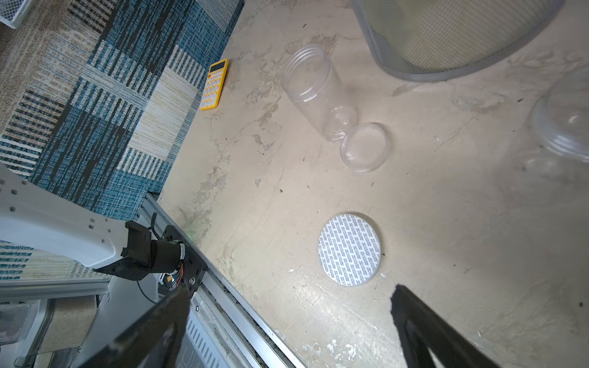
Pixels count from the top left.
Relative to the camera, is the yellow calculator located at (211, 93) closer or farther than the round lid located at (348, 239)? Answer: farther
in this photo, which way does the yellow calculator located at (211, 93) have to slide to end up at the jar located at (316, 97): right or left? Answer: right
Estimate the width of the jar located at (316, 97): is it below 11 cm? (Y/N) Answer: Y
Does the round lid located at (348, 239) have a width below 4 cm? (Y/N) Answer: N
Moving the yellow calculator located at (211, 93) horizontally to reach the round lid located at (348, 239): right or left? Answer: right
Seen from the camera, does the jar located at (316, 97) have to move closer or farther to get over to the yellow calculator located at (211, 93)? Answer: farther
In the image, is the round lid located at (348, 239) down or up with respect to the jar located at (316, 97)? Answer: down
